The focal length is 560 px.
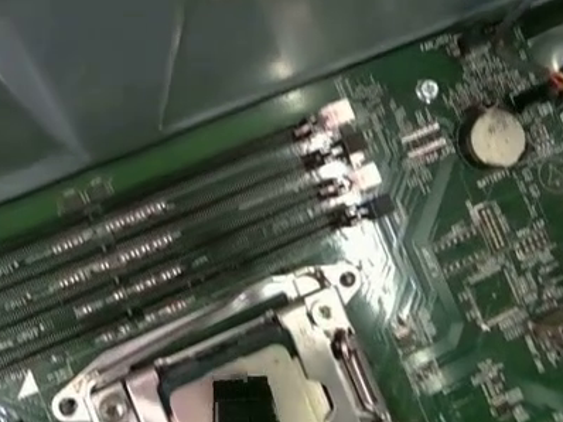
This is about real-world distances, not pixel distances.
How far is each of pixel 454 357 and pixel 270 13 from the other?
0.141 metres

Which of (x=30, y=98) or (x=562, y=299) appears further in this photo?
(x=562, y=299)

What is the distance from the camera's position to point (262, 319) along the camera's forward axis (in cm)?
17.4

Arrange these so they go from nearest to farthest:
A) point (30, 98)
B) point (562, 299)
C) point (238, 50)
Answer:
1. point (30, 98)
2. point (238, 50)
3. point (562, 299)

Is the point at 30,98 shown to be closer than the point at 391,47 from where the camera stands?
Yes

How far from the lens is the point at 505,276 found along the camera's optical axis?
201 millimetres

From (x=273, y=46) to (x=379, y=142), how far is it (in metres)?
0.081

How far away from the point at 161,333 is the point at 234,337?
2.2cm

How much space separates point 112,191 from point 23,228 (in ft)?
0.094

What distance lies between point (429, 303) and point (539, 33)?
11.8cm

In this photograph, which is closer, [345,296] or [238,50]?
[238,50]

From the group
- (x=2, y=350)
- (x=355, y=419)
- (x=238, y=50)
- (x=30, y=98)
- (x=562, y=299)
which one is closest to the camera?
(x=30, y=98)

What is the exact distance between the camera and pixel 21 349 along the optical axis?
15.9 cm

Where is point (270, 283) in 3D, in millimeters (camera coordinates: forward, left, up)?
(177, 4, -22)

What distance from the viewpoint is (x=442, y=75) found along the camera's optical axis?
0.199 metres

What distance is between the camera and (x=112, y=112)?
0.383ft

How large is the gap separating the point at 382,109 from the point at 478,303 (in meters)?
0.072

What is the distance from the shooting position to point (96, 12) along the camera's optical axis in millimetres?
66

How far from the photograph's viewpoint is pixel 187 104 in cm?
14.4

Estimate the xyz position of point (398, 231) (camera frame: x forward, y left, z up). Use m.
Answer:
(0.192, -0.038, -0.007)

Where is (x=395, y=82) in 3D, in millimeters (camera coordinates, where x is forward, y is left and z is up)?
(194, -38, 43)

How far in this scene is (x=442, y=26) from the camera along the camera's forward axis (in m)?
0.193

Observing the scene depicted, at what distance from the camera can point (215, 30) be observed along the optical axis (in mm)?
92
